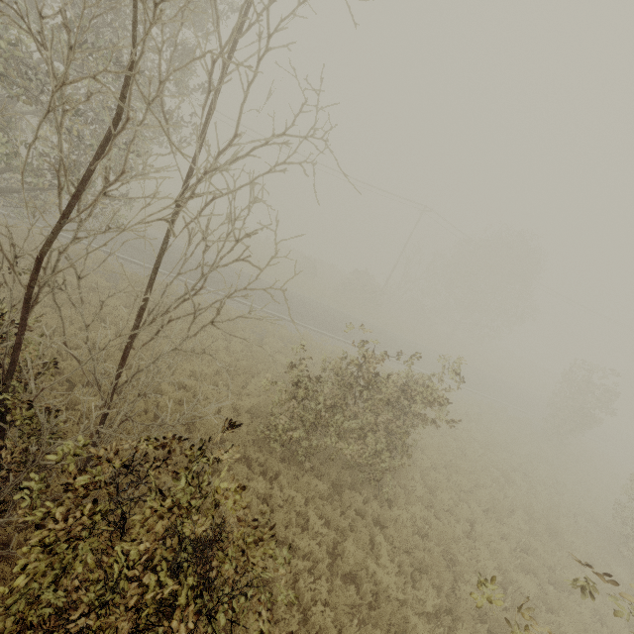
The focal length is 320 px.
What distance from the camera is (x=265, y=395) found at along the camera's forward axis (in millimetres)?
12234

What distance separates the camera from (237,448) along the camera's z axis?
3.68 meters

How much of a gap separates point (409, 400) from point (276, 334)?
9.68m

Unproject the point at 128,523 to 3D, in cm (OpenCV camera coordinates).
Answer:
(-371, 406, 624)

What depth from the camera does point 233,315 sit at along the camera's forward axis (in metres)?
16.8

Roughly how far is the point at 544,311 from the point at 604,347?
18767 mm

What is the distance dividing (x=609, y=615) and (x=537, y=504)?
414 centimetres

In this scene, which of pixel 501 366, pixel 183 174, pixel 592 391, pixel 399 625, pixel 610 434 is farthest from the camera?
pixel 183 174

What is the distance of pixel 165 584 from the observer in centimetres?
288

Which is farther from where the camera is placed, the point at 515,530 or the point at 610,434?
the point at 610,434

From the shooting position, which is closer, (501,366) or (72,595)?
(72,595)

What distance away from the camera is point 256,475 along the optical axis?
338 inches

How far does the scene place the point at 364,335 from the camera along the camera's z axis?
80.4 feet

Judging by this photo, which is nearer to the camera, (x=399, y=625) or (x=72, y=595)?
(x=72, y=595)

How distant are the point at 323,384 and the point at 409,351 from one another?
60.9ft

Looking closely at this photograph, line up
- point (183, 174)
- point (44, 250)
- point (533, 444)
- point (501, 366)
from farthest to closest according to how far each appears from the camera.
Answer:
1. point (183, 174)
2. point (501, 366)
3. point (533, 444)
4. point (44, 250)

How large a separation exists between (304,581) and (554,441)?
22.0 meters

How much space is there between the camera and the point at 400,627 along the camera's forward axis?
684 cm

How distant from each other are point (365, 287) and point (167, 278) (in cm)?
2065

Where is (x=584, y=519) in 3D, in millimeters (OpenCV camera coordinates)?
(12376, 9356, 14641)

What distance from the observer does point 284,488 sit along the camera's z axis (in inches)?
323
